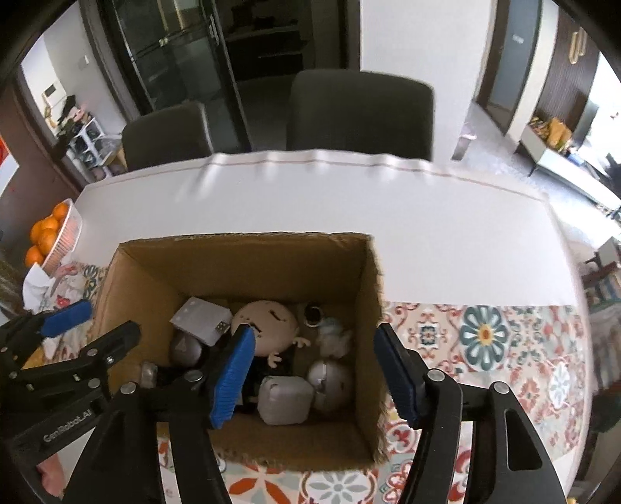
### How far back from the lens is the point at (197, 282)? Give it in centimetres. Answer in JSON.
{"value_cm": 24.4}

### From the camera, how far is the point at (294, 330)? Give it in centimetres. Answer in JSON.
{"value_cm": 24.7}

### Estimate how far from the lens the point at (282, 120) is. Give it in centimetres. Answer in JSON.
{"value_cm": 180.7}

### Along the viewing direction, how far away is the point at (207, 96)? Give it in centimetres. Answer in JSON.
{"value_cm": 113.2}

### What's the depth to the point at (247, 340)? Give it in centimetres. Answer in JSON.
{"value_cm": 10.3}

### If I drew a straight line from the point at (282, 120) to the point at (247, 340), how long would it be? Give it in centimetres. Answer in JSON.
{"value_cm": 217.1}

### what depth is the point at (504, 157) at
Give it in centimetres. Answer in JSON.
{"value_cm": 155.6}

